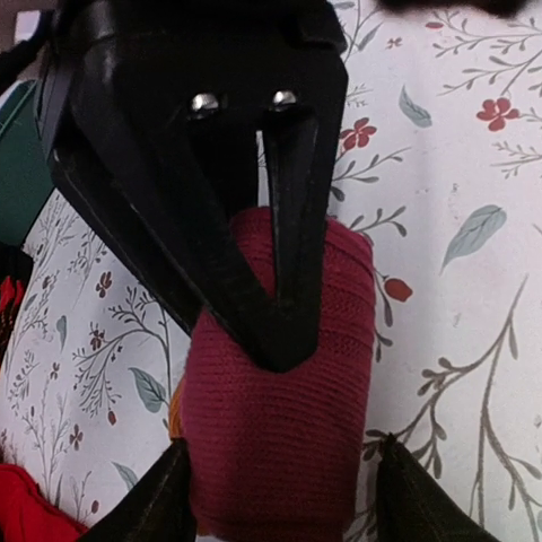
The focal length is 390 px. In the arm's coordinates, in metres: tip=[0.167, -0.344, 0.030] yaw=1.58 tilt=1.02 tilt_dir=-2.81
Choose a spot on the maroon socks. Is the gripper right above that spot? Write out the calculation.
Maroon socks: at (273, 429)
Spot straight below the gripper: (287, 459)
Gap right in the picture ≈ 0.005 m (measured in the arm's xy plane; from this camera angle, the point appears left of the landing spot)
Gap up in the picture ≈ 0.007 m
Picture right, in the arm's axes = (cos(yaw), sin(yaw)) = (cos(1.58), sin(1.58)) = (-0.009, 1.000)
Picture up, in the arm's axes = (-sin(yaw), cos(yaw)) = (-1.000, -0.009)
Move = gap right × picture right + gap up × picture up = 0.005 × (-0.009, 1.000) + 0.007 × (-1.000, -0.009) = (-0.007, 0.005) m
New position = tip + move = (0.167, -0.344) + (-0.007, 0.005) = (0.160, -0.339) m
Distance to move = √((-0.007)² + 0.005²) = 0.009 m
Lined up (within 0.02 m)? 0.009 < 0.02, so yes
